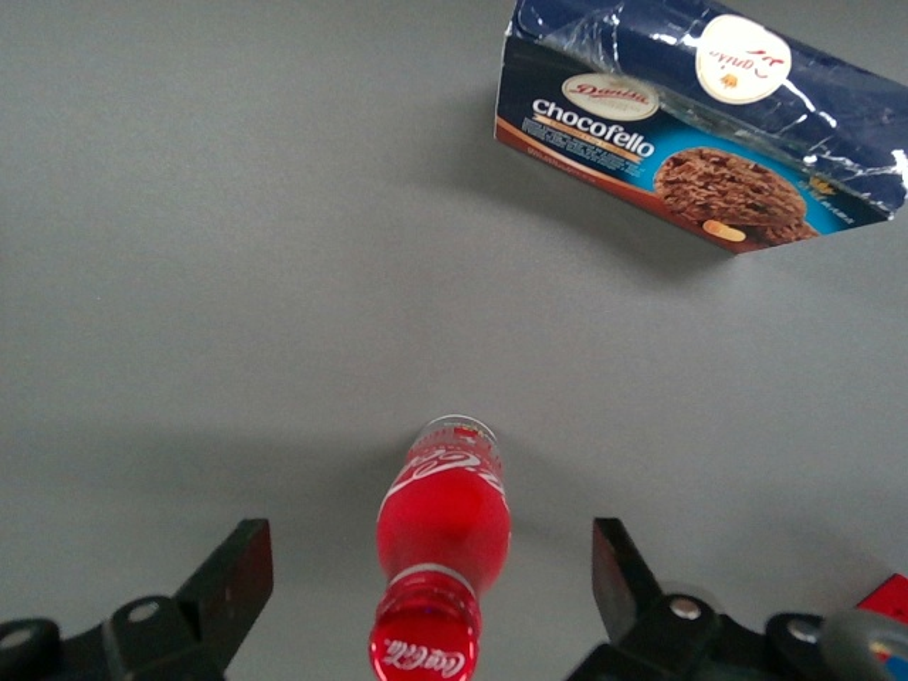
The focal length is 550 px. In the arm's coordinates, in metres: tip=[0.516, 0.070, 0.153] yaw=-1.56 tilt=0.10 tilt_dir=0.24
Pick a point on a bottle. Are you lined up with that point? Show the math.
Bottle: pixel (443, 528)
Going straight down, the gripper lands at: (440, 472)
Gap right in the image ≈ 0.003 m
Gap up in the image ≈ -0.012 m
Image right, in the arm's axes = (cos(yaw), sin(yaw)) = (cos(-1.56), sin(-1.56)) = (0.011, -1.000)
Image up, in the arm's axes = (-sin(yaw), cos(yaw)) = (1.000, 0.011)
Move = gap right · image right + gap up · image up = 0.003 · (0.011, -1.000) + (-0.012) · (1.000, 0.011) = (-0.012, -0.003) m
Target = tip + move = (0.516, 0.070) + (-0.012, -0.003) = (0.504, 0.067) m
Distance to move = √((-0.012)² + (-0.003)²) = 0.012 m
Lined up (within 0.02 m)? 0.012 < 0.02, so yes
